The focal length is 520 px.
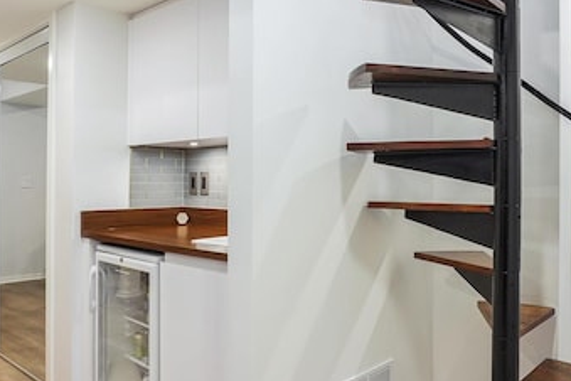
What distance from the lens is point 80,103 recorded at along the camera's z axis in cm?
278

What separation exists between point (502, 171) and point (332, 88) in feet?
2.36

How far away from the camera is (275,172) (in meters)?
1.80

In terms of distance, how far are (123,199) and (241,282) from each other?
4.87 ft

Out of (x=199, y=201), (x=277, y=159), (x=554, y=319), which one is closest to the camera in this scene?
(x=277, y=159)

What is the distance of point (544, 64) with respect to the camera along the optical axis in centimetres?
231

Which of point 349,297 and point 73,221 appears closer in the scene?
point 349,297

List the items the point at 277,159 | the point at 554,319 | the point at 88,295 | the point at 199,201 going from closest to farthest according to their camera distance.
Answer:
1. the point at 277,159
2. the point at 554,319
3. the point at 88,295
4. the point at 199,201

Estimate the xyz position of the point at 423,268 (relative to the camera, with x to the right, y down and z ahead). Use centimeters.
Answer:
(68, 39, 257)

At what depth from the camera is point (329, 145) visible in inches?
79.5

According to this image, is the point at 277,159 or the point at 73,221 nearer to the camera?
the point at 277,159

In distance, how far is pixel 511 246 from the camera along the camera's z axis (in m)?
1.66

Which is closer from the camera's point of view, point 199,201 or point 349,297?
point 349,297

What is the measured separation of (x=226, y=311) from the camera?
76.7 inches

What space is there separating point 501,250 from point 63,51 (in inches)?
95.8

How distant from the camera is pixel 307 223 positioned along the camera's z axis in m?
1.92

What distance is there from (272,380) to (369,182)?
0.90m

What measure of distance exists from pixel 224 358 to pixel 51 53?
6.62ft

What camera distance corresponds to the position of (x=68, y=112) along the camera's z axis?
2.78 metres

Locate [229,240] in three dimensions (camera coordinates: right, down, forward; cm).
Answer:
(-19, 17, 181)

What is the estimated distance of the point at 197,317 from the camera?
6.82ft

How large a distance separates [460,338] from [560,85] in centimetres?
126

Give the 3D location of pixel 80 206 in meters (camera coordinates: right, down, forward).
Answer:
(-1.09, 0.08, 2.78)
